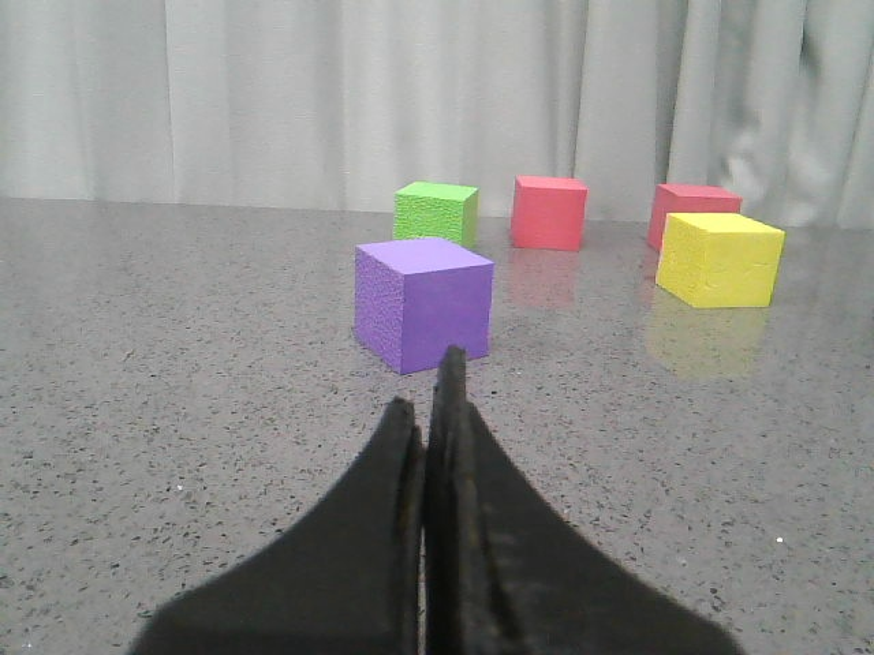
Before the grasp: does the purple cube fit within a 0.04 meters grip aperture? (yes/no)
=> No.
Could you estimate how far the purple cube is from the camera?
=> 0.360 meters.
